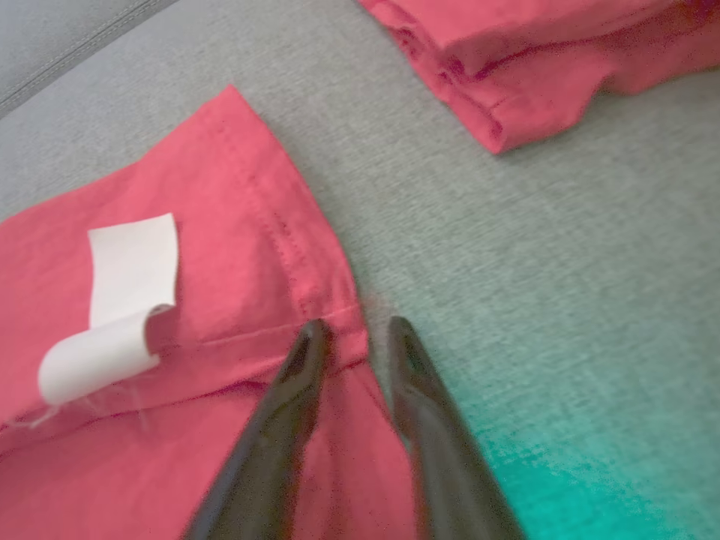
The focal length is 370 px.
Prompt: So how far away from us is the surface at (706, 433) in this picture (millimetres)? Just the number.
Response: 74

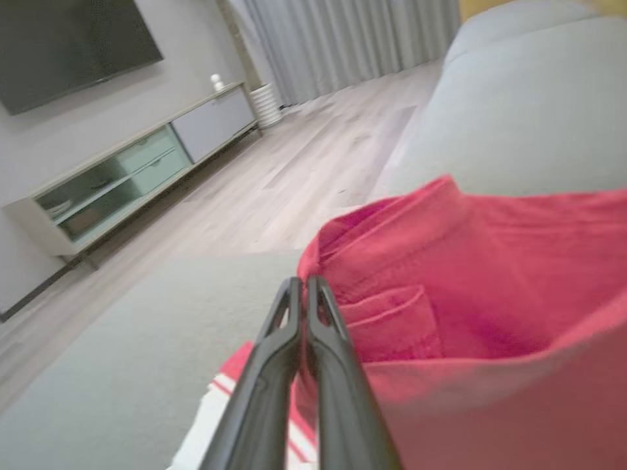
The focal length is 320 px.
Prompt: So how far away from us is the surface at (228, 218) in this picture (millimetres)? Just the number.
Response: 1685

